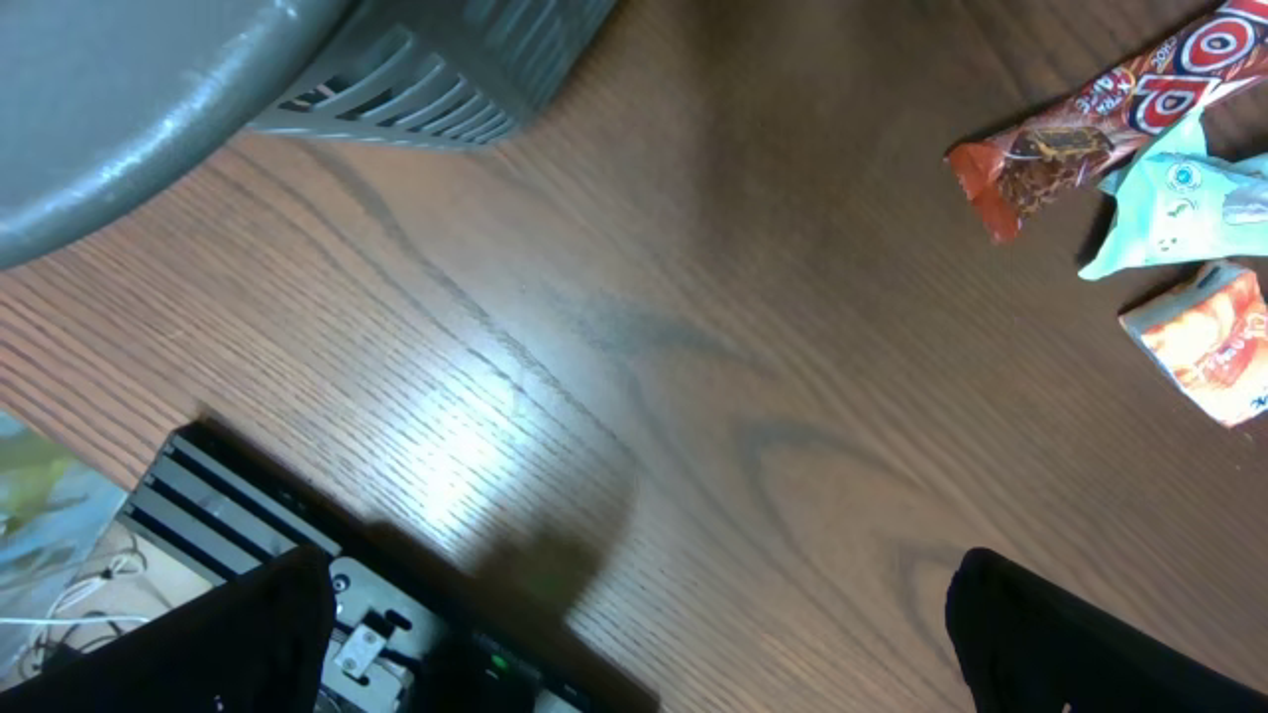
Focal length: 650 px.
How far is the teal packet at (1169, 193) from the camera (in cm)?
29.5
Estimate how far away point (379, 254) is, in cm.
32.8
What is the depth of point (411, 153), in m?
0.32
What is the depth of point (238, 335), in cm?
33.6
